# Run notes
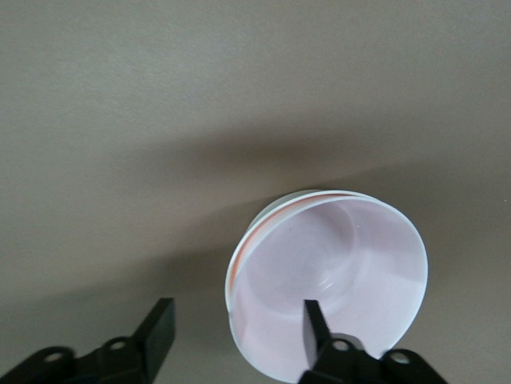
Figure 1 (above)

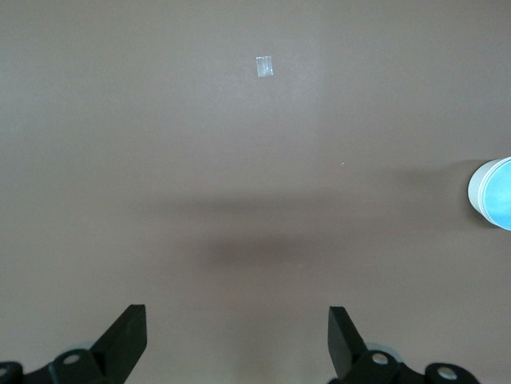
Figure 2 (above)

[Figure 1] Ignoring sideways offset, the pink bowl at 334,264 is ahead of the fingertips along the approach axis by 58 millimeters.
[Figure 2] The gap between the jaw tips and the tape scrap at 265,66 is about 419 millimeters.
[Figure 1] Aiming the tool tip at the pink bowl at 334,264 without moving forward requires 65 millimeters to the right and 8 millimeters up.
